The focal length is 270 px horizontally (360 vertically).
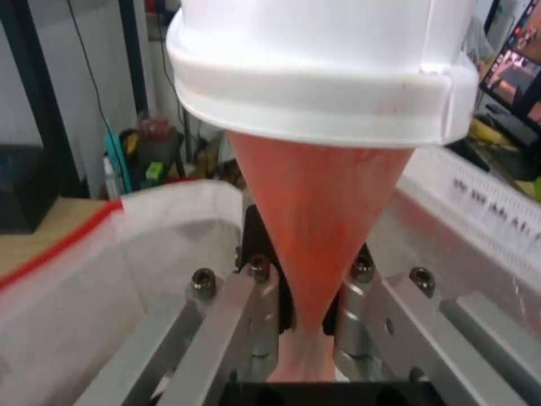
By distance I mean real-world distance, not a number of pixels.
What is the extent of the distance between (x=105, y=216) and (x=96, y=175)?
0.915 m

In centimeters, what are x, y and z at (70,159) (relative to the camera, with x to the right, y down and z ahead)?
(-54.2, -8.4, 73.6)

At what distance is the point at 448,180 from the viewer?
0.232 metres

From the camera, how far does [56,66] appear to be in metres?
0.738

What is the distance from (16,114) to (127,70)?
50.4cm

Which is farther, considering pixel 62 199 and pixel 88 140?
pixel 88 140

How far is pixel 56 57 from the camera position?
734 millimetres

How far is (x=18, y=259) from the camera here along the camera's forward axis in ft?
1.724

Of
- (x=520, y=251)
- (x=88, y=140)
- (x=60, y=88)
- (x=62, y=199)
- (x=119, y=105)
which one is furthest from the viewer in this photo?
(x=119, y=105)

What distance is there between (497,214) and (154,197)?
0.886 ft

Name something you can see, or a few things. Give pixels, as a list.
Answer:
- cup (318, 186)

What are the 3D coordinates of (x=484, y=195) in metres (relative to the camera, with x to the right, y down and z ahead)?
(0.173, -0.003, 0.219)

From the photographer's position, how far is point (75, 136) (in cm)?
84.3

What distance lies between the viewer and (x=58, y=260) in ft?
0.564

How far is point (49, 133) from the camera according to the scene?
68.5 cm

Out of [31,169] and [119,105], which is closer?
[31,169]

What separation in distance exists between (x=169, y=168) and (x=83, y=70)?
0.405 metres

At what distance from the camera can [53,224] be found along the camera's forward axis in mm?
595
